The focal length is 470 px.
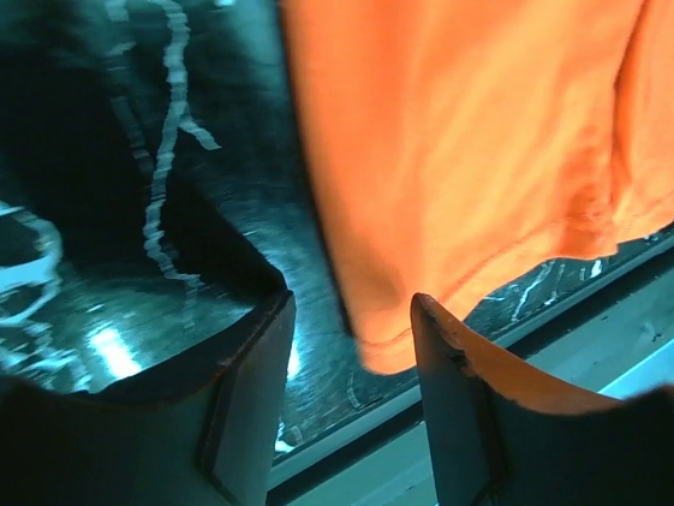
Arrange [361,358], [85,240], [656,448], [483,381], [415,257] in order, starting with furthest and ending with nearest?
[361,358] > [415,257] > [85,240] > [483,381] > [656,448]

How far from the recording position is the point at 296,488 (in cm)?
22.9

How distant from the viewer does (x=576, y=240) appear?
196mm

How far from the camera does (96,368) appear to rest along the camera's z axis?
0.13 metres

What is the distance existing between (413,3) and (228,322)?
0.10 meters

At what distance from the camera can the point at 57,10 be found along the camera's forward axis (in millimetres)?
85

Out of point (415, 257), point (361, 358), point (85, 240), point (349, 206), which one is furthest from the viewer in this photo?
point (361, 358)

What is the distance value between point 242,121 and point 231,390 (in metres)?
0.06

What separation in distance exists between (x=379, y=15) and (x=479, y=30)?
0.04 m

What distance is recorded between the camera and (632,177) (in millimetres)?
185

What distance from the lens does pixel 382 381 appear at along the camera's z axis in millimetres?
211

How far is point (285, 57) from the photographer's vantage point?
0.356 ft

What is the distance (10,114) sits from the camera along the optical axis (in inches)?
3.55

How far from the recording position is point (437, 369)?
11.0 cm

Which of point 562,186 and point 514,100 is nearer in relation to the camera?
point 514,100

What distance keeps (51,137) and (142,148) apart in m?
0.02

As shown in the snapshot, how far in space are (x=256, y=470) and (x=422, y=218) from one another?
87 mm

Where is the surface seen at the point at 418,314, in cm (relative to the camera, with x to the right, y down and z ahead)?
(2.5, 1.9, 14.3)

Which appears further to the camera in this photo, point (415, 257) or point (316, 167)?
point (415, 257)

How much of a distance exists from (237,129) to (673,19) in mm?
160

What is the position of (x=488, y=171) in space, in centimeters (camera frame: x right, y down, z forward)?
(5.2, -2.8, 15.7)

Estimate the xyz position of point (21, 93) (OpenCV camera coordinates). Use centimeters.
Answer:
(-5.9, -3.0, 8.9)

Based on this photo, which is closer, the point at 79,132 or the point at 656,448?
the point at 656,448
